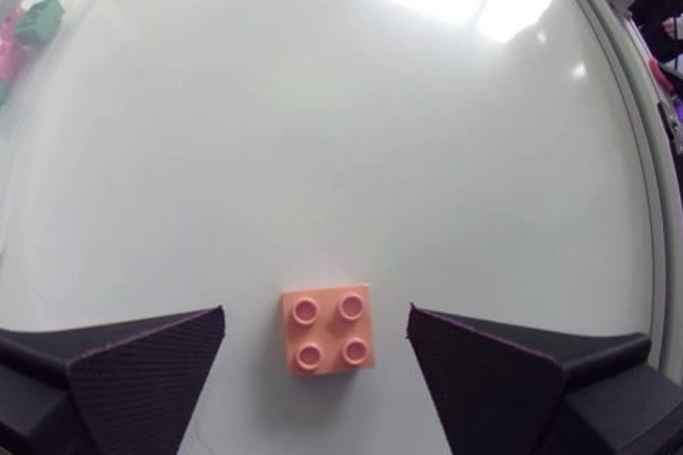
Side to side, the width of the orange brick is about 3.1 cm.
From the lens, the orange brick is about 10.8 cm away.
